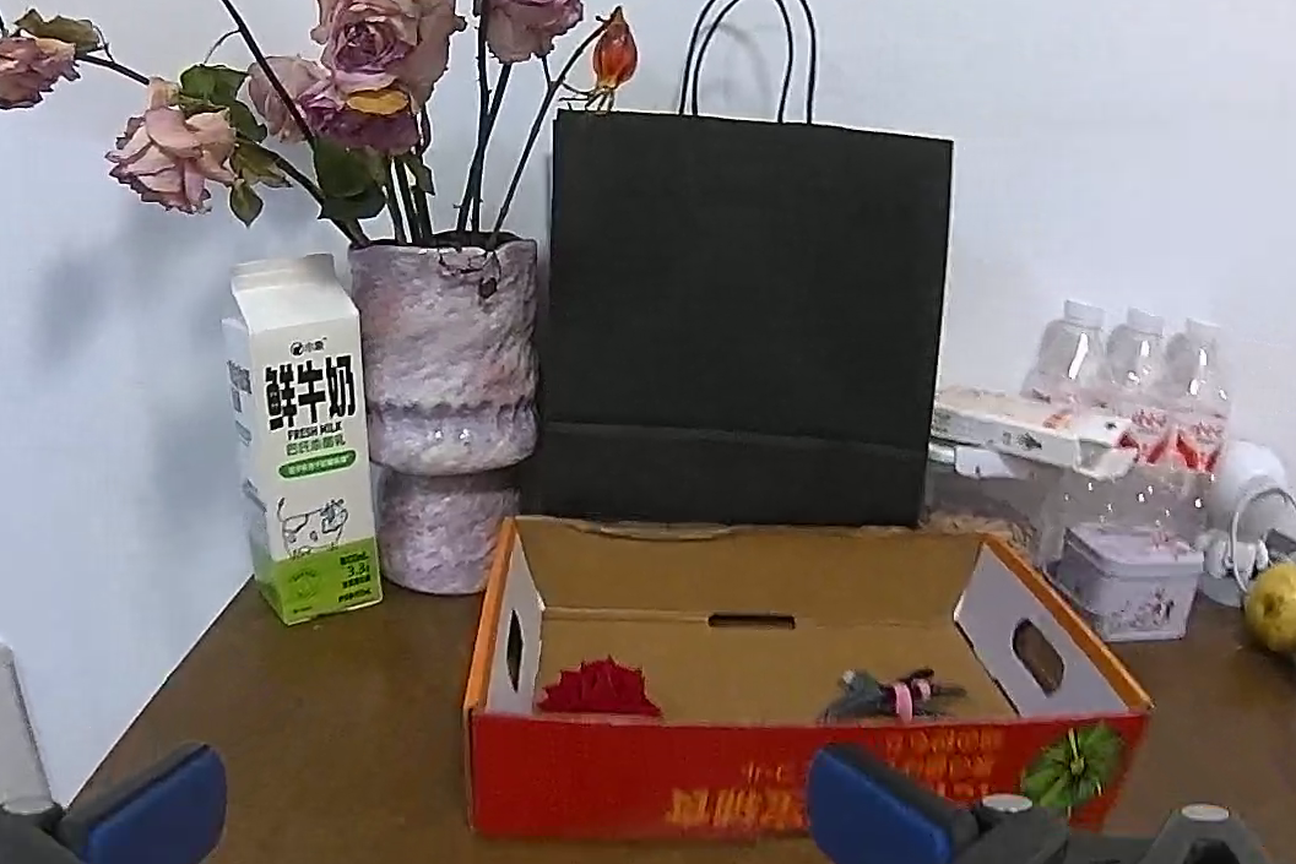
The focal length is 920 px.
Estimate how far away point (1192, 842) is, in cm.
7.4
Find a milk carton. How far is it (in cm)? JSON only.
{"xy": [293, 325], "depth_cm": 53.9}
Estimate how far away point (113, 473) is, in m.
0.770
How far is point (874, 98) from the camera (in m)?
0.585
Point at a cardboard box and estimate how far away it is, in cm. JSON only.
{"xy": [743, 624], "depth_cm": 59.5}
